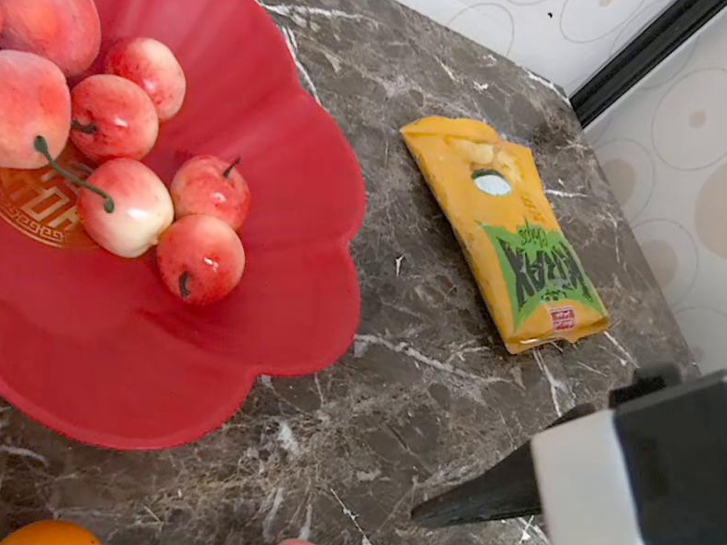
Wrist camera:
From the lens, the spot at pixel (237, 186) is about 294 mm away.
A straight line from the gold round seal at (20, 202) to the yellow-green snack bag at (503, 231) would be 310 mm long.
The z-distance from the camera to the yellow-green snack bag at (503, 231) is 459 mm.
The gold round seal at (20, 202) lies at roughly 259 mm from the camera.
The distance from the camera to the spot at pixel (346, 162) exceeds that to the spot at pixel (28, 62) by 79 mm.
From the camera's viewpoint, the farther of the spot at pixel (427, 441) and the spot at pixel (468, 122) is the spot at pixel (468, 122).
